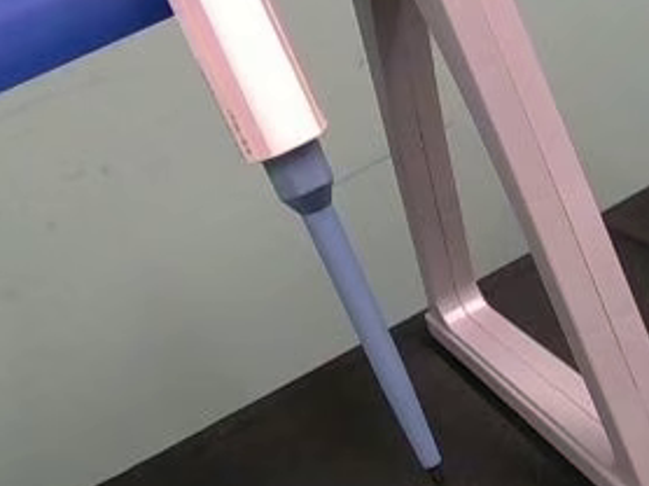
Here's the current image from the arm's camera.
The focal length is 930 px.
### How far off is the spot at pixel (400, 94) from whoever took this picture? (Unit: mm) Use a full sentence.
Along the camera's viewing axis, the spot at pixel (400, 94) is 335 mm out.

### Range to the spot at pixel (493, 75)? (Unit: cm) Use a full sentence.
Relative to the camera, the spot at pixel (493, 75) sits at a depth of 26.3 cm.

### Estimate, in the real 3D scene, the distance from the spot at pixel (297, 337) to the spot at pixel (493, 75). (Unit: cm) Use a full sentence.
Measured in 3D, the distance from the spot at pixel (297, 337) to the spot at pixel (493, 75) is 49.7 cm.

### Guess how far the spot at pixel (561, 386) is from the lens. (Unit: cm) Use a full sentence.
From the lens, the spot at pixel (561, 386) is about 34.0 cm away.

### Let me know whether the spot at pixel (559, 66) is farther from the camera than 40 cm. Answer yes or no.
Yes

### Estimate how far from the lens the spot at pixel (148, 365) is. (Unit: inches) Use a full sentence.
Along the camera's viewing axis, the spot at pixel (148, 365) is 27.8 in out.

